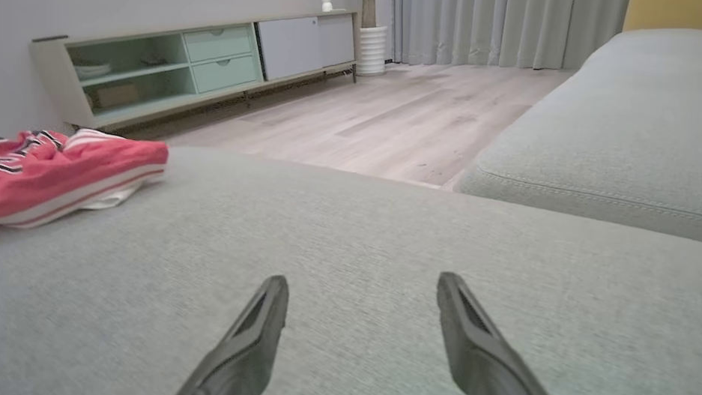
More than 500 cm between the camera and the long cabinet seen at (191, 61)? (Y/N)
N
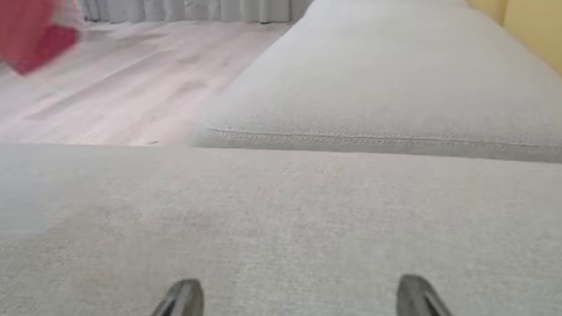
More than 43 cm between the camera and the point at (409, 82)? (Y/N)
Y
